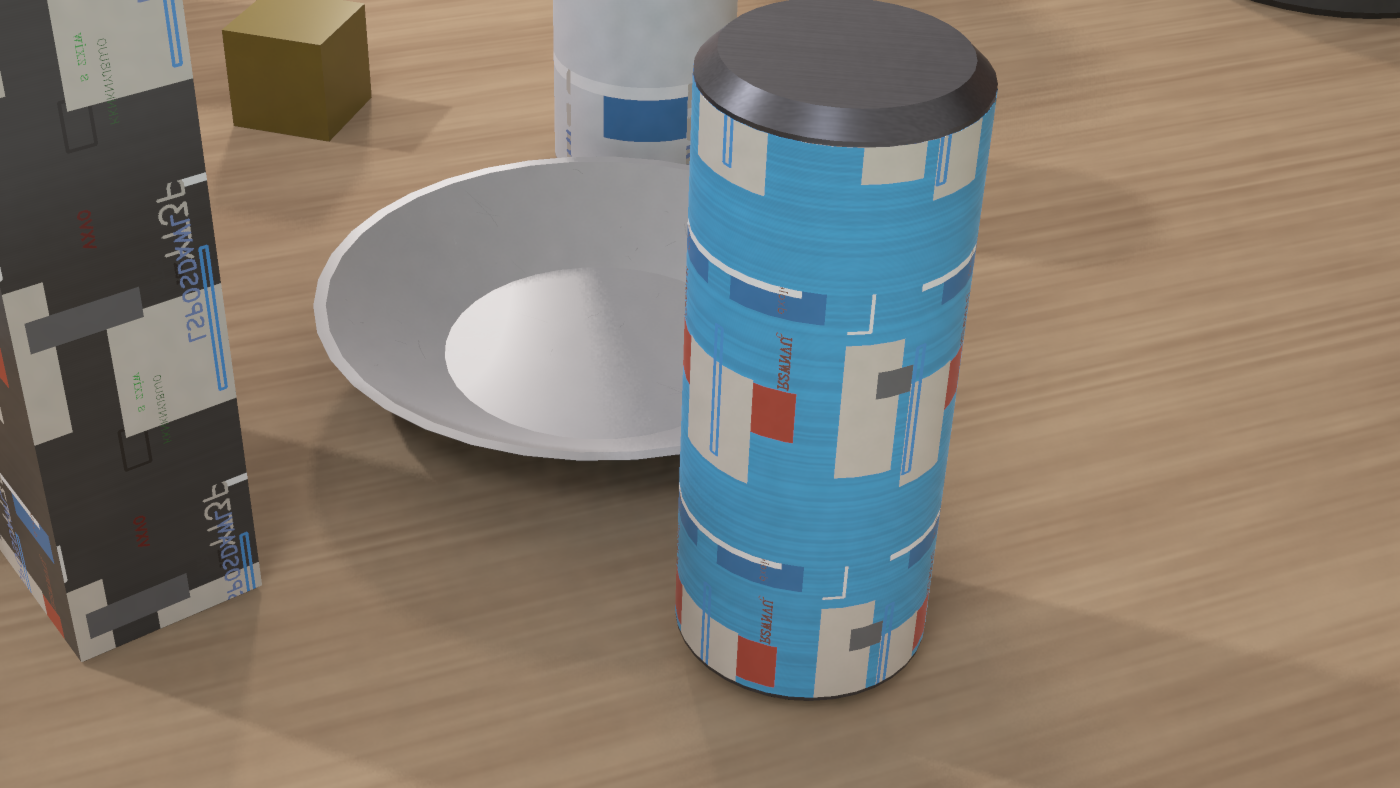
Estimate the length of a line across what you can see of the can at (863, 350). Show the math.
True size ≈ 5.1 cm
Edge pixels: (684, 345), (961, 354)
Apparent size = √((961 - 684)² + (354 - 345)²) = 277 px
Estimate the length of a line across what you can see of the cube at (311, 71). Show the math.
True size ≈ 4.4 cm
Edge pixels: (227, 71), (369, 71)
Apparent size = 369 - 227 = 142 px
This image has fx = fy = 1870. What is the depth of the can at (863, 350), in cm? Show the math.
Distance = focal length × true size / apparent size = 1870 × 5.1 / 277 = 34.4 cm
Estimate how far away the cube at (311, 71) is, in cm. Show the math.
Distance = focal length × true size / apparent size = 1870 × 4.4 / 142 = 57.9 cm
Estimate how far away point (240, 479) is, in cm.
38.7
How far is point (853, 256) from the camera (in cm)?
31.7
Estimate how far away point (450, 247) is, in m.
0.50
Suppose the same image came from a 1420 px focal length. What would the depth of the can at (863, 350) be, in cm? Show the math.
Distance = focal length × true size / apparent size = 1420 × 5.1 / 277 = 26.1 cm
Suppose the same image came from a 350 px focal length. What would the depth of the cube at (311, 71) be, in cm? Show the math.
Distance = focal length × true size / apparent size = 350 × 4.4 / 142 = 10.8 cm
